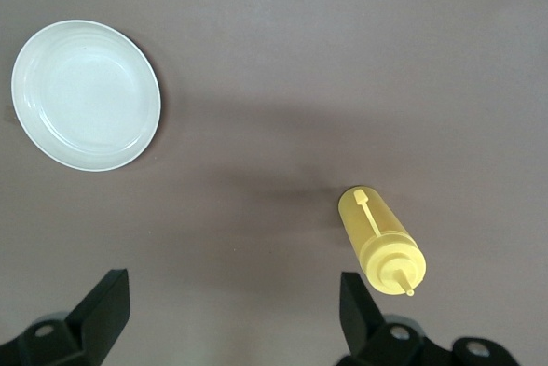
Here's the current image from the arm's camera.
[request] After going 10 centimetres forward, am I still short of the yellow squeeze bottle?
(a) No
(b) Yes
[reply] b
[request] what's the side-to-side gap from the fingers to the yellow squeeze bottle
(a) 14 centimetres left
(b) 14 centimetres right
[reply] b
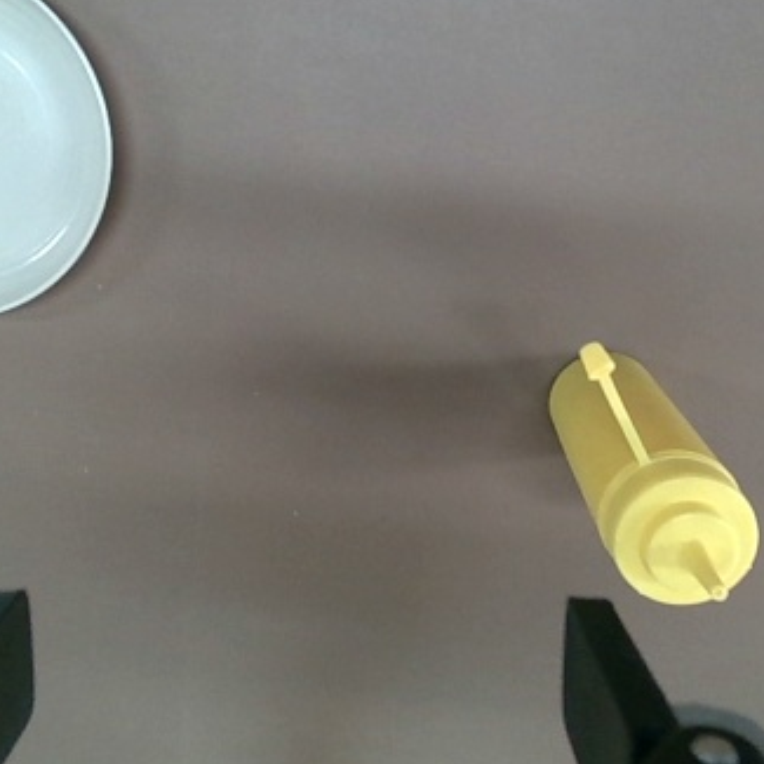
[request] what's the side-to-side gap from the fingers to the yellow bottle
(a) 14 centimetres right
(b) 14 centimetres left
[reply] a
